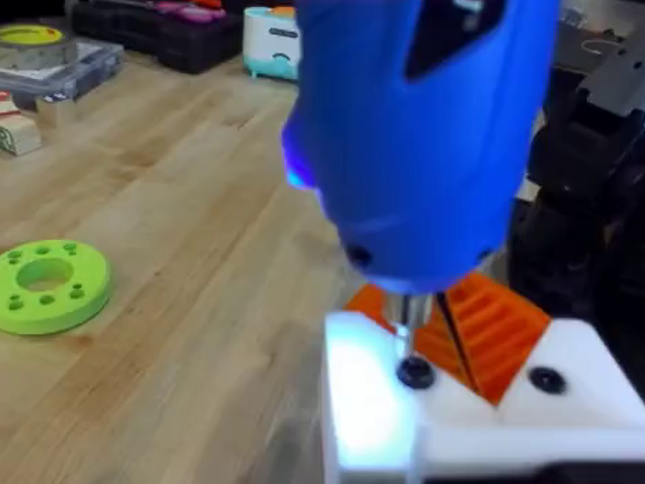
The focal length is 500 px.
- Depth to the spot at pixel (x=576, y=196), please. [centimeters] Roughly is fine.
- About 44 centimeters.
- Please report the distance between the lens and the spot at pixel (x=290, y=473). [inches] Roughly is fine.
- About 11 inches.
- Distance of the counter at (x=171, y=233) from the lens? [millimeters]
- About 452 millimeters.
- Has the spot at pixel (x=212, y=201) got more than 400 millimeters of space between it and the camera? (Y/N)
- Y.
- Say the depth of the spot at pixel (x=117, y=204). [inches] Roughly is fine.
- About 19 inches.
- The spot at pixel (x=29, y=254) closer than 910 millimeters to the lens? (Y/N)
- Y.
